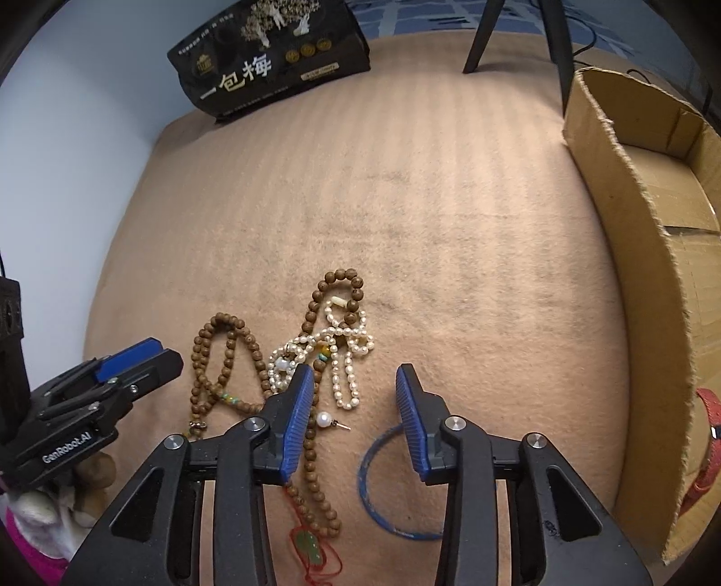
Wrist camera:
Query: How far is point (322, 284) from where the picture was taken?
Result: 15.9cm.
Query: Calculate the distance from the loose pearl pin at (326, 420) to point (492, 363).
Result: 8.8cm.
Query: Check whether the distance from the camera to the loose pearl pin at (326, 420) exceeds 17cm. Answer yes or no.
Result: No.
Query: What's the depth of point (444, 487) in this frame?
Result: 10.8cm.
Query: If I drew a straight line from point (133, 317) to point (444, 487), how long would it be?
Result: 33.9cm.
Query: how far point (393, 295) from point (305, 113)
Result: 22.7cm.
Query: Guess how far point (393, 295) is from the lens.
Result: 14.8cm.
Query: Does point (492, 363) sit beyond the 20cm mark from the camera? Answer yes or no.
Result: No.
